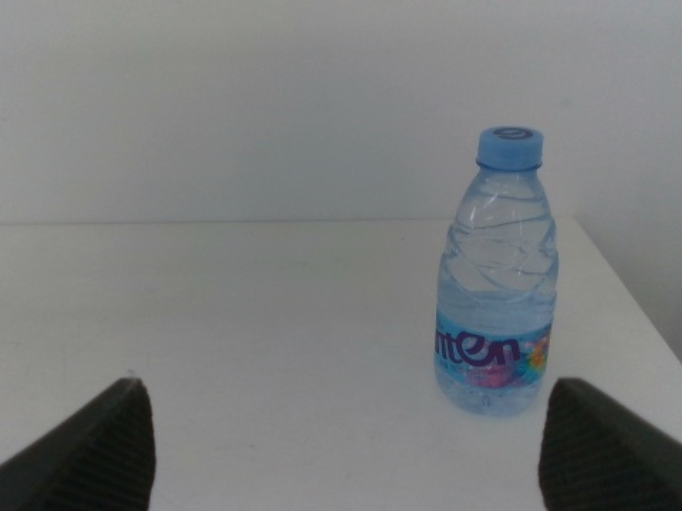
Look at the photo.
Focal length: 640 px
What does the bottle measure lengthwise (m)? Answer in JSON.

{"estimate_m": 0.162}

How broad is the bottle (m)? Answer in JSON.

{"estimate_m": 0.062}

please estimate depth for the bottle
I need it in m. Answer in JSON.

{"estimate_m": 0.333}

